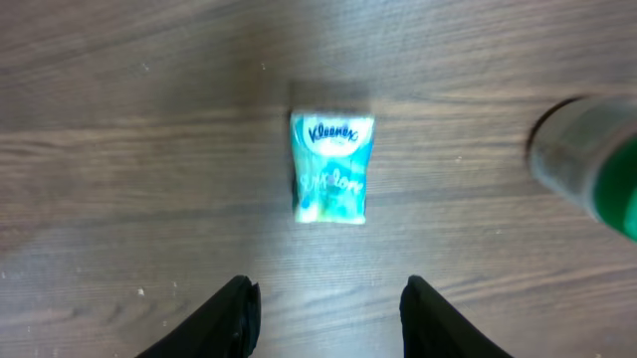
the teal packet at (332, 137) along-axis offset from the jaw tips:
5 inches
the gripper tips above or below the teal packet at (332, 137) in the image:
below
